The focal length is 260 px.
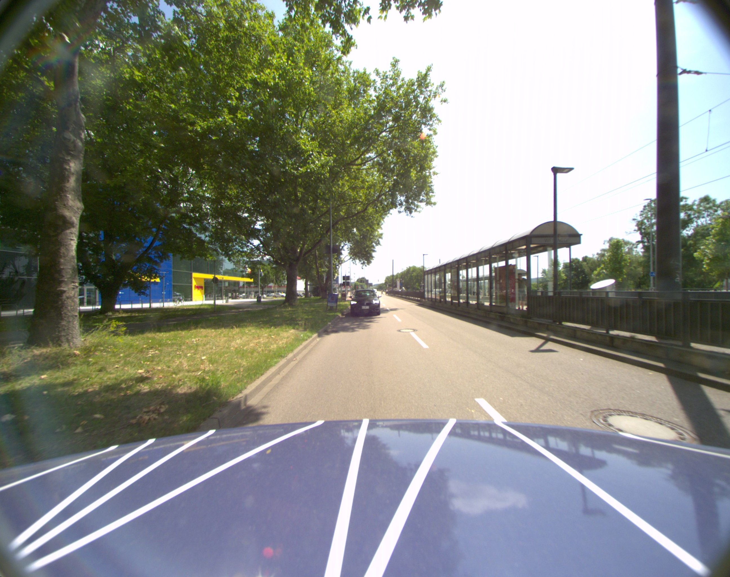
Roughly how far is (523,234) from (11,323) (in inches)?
1122

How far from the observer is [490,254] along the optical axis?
37.4 feet

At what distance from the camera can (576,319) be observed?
21.5 feet

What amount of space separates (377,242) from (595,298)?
3490 cm

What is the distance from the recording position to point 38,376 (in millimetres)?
4394

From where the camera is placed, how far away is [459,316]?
44.2ft

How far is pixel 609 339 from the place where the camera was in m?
5.69

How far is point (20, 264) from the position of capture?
2300 centimetres

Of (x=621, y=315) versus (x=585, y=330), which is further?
(x=585, y=330)

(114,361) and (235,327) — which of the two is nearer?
(114,361)

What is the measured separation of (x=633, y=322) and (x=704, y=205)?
185 feet

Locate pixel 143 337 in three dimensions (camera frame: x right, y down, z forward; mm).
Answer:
(-7927, 1618, 9114)

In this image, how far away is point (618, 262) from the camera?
3677 centimetres

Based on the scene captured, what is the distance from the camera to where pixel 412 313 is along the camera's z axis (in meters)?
16.4

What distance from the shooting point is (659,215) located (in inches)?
196

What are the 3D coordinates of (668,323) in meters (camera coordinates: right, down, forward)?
(5.39, 0.56, 4.57)

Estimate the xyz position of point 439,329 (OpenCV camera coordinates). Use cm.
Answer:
(290, 149, 1013)

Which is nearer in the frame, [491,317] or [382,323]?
[491,317]

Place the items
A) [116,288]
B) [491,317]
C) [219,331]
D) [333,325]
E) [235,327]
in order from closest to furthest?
[219,331]
[235,327]
[491,317]
[333,325]
[116,288]

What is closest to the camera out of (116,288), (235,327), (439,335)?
(439,335)

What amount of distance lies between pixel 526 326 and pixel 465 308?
20.0 feet

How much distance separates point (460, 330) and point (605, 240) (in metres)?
84.4

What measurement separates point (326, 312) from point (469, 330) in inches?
372
